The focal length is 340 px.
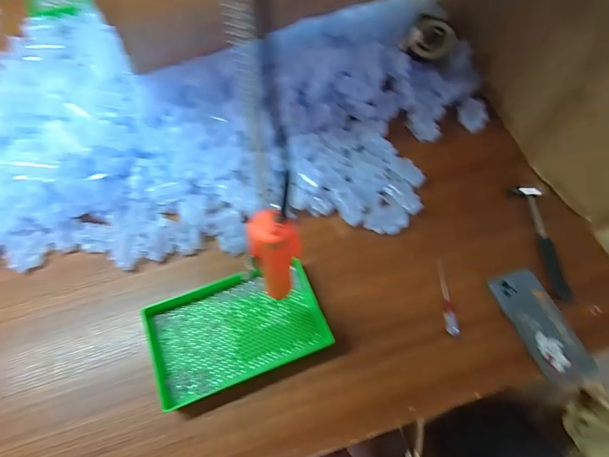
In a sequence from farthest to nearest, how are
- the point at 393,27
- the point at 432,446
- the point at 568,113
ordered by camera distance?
the point at 432,446, the point at 393,27, the point at 568,113

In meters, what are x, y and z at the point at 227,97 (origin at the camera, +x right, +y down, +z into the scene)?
(-0.139, -0.232, 0.608)

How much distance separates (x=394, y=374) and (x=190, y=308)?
317 millimetres

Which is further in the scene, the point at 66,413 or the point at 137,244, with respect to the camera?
the point at 137,244

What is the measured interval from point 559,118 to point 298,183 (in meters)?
0.439

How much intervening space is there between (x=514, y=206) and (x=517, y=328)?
21.4 cm

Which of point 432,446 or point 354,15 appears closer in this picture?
point 354,15

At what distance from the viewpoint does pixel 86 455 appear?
0.408 m

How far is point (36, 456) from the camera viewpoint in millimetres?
401

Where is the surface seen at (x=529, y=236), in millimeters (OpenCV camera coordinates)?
(371, 15, 594)

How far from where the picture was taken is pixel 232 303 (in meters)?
0.504

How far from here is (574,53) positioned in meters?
0.537

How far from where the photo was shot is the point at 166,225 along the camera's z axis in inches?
21.11

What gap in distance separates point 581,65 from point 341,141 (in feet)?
1.176

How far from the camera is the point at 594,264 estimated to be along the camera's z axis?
583 millimetres

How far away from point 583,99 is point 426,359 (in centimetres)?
45.4

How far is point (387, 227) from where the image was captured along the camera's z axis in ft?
1.902

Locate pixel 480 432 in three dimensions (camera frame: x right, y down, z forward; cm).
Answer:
(47.8, 55.9, 93.7)

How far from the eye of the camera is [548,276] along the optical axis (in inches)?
22.18

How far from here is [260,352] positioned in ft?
1.563

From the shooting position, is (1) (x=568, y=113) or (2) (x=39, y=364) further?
(1) (x=568, y=113)

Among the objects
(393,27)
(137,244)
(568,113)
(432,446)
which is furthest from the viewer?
(432,446)

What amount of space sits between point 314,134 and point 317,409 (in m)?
0.461
